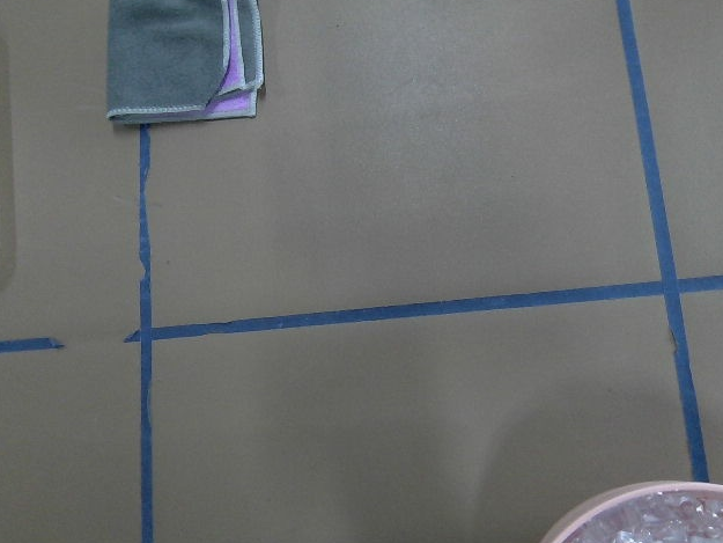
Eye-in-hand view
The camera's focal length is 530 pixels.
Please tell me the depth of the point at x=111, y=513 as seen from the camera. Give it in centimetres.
42.3 centimetres, roughly.
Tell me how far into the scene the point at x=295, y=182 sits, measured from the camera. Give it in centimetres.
It's roughly 43.8 centimetres from the lens.
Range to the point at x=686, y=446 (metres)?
Maybe 0.370 metres.
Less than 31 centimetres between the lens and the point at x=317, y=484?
no
